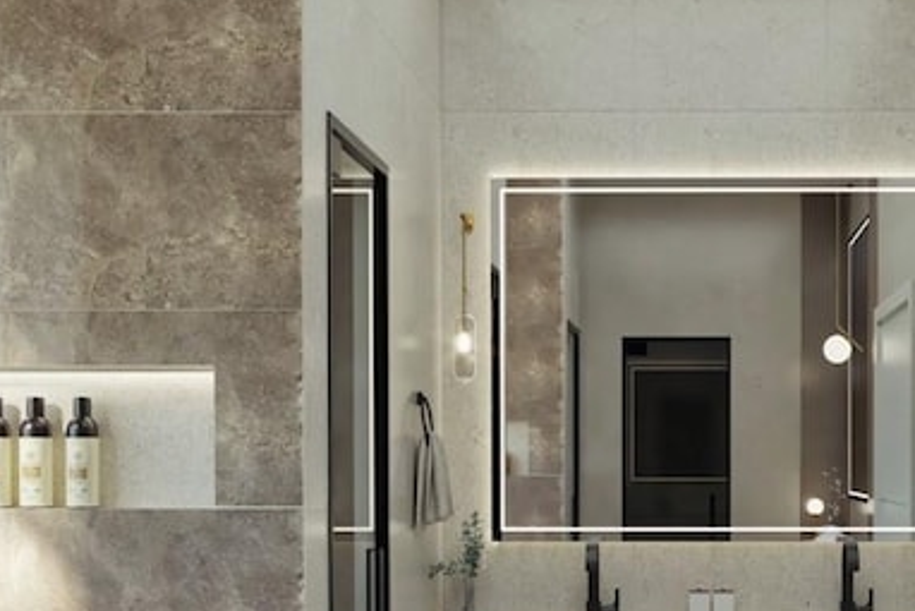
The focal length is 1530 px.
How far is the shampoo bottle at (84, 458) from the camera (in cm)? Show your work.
Edges: (82, 395), (82, 508)
True size ≈ 22.9 cm
Apparent size = 508 - 395 = 113 px
Distance from the camera = focal length × true size / apparent size = 1530 × 22.9 / 113 = 310.1 cm
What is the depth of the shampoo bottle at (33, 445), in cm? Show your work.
Edges: (35, 396), (35, 507)
True size ≈ 22.5 cm
Apparent size = 507 - 396 = 111 px
Distance from the camera = focal length × true size / apparent size = 1530 × 22.5 / 111 = 310.1 cm
